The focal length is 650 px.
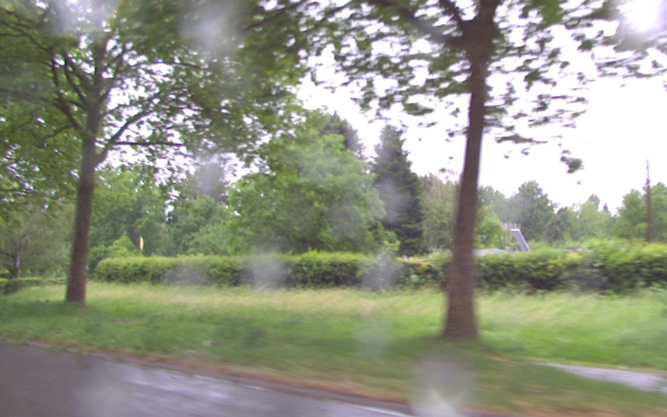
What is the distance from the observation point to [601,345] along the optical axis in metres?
16.3

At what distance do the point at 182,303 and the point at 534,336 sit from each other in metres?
19.9

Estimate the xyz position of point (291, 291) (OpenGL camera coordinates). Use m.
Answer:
(-2.16, -4.27, -34.32)

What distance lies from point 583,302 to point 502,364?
14.4 m

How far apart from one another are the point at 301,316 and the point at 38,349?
512 inches

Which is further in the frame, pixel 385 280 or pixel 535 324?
pixel 385 280

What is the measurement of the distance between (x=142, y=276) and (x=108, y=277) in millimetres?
5467

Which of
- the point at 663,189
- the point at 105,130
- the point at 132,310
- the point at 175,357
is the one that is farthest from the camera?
the point at 663,189

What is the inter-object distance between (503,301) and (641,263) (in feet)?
18.3

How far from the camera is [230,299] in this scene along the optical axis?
107 ft

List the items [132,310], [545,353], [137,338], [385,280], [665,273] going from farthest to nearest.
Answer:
[132,310] > [385,280] > [665,273] > [545,353] > [137,338]

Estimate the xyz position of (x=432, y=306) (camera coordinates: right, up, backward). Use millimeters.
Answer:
(3843, -3687, -24709)

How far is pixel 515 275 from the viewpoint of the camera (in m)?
26.8

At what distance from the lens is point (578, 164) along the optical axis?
12270mm

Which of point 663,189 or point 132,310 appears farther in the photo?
point 663,189

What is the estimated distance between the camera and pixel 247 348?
9820mm

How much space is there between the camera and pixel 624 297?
24.1m

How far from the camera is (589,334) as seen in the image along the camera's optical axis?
17760 millimetres

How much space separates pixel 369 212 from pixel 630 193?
2066 cm

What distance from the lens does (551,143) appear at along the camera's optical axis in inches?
557

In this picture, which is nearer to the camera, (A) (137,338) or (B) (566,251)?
(A) (137,338)

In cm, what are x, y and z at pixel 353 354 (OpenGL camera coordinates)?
(30, -203, -915)

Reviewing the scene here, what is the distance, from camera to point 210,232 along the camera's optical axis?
8078 cm
